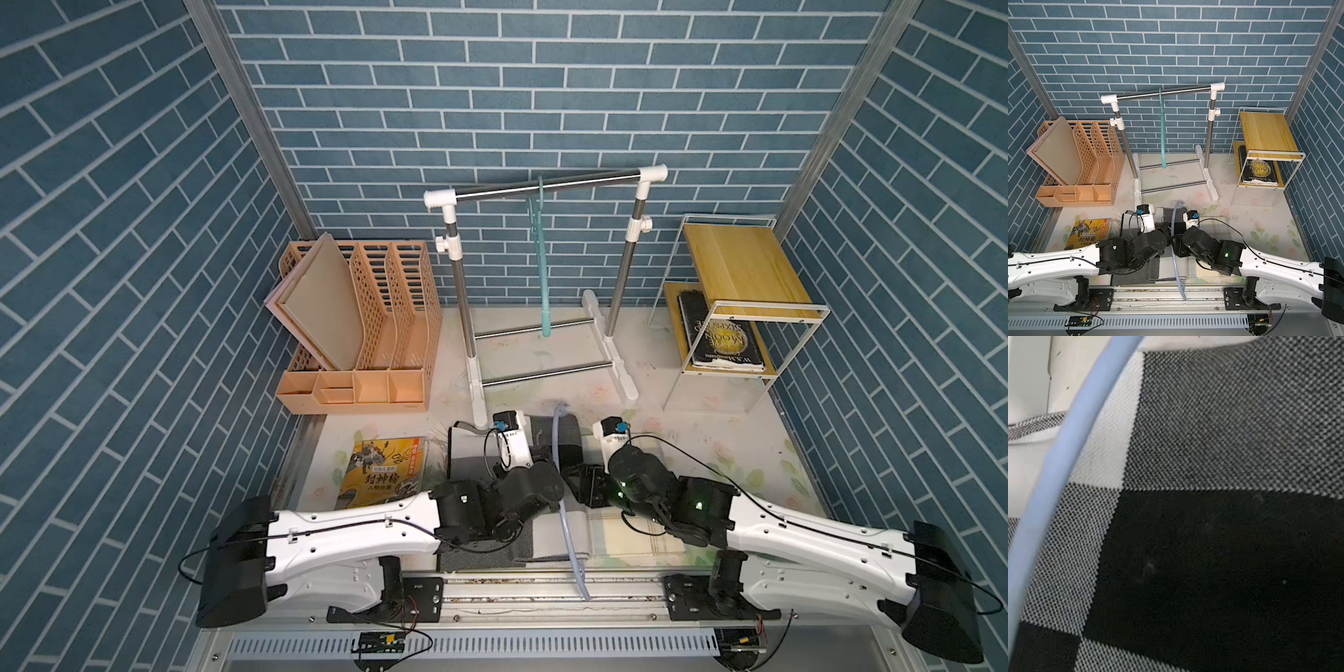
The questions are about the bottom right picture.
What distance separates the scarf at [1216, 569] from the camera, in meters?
0.207 m
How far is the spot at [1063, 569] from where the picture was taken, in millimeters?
238 mm
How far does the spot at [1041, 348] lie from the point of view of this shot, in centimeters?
31.6 cm
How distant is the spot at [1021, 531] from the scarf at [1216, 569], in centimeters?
11.7 cm
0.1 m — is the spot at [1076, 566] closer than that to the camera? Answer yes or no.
no
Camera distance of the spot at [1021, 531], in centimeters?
10.7 cm
